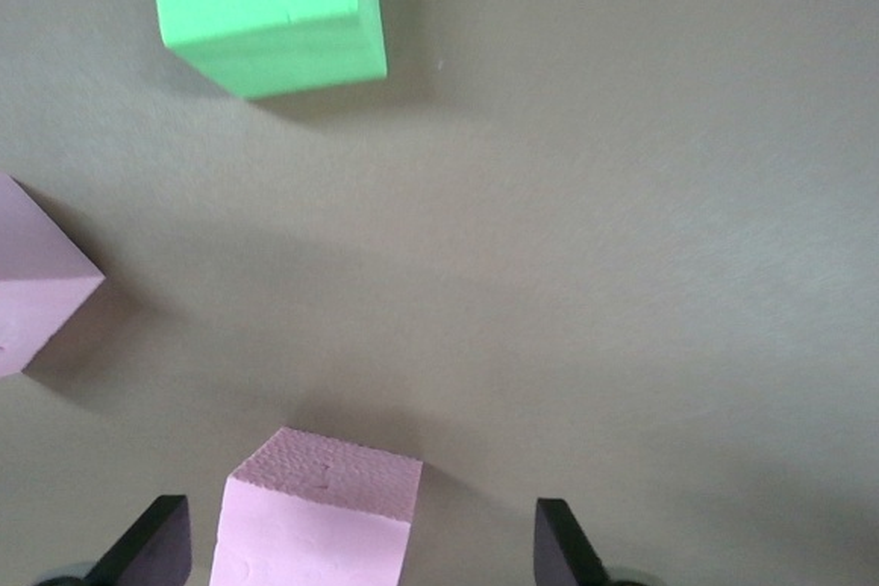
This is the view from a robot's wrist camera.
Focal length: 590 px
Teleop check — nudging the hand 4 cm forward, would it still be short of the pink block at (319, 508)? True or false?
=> false
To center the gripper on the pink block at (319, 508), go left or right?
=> left
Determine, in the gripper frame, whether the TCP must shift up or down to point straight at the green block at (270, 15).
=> up
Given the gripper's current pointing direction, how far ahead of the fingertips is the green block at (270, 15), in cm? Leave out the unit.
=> 1.4
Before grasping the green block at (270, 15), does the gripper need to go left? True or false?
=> true
